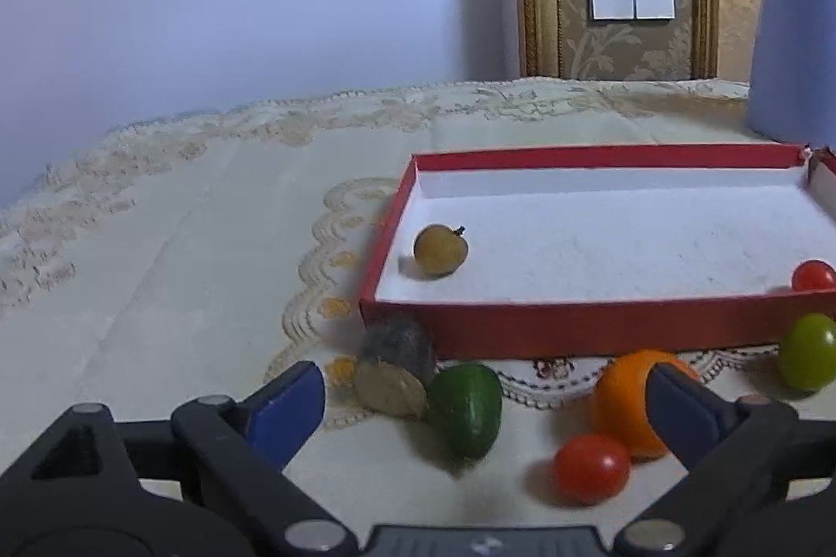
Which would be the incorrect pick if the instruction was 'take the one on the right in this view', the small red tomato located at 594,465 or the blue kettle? the small red tomato
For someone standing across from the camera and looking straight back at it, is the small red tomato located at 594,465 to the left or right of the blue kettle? right
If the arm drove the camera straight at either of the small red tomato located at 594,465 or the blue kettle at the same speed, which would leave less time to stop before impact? the small red tomato
